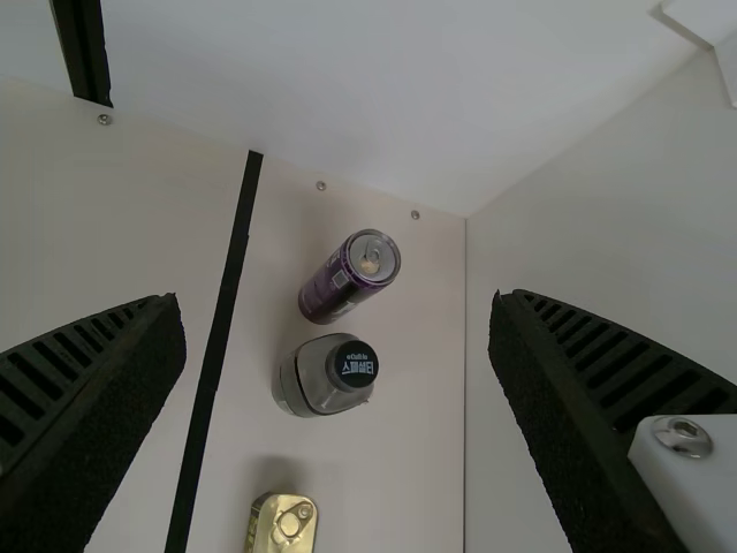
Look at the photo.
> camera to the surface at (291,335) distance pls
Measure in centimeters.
50.9 centimeters
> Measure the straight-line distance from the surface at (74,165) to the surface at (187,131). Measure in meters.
0.127 meters
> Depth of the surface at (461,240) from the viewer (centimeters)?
65.9 centimeters
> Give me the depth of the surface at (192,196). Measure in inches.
20.2 inches
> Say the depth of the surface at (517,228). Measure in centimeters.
56.1 centimeters
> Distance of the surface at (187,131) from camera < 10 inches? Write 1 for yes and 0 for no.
0
